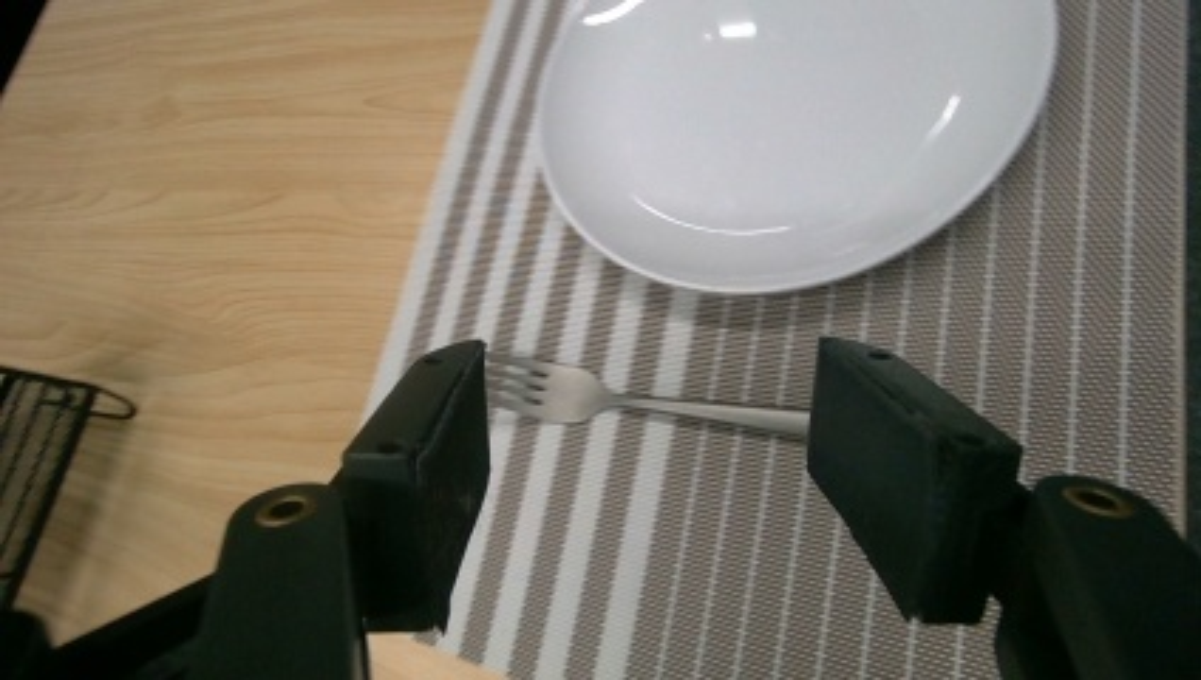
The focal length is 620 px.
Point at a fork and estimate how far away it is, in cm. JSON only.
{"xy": [567, 395], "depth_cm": 25.4}
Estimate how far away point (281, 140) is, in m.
0.38
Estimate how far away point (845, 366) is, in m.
0.09
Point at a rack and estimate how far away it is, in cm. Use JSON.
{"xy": [35, 454], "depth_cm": 37.1}
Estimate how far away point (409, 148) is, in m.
0.34
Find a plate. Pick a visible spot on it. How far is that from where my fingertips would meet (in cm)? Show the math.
Where the fingertips would meet: pixel (647, 387), depth ≈ 11.2 cm
Plate: pixel (791, 128), depth ≈ 25.6 cm
Ahead = object depth - fingertip depth = 25.6 - 11.2 = 14.4 cm
Right of the fingertips ≈ 7.2 cm
Down from the fingertips ≈ -9.7 cm
Distance = sqrt(ahead^2 + right^2 + down^2) = sqrt(14.4^2 + 7.2^2 + (-9.7)^2) = 18.8 cm
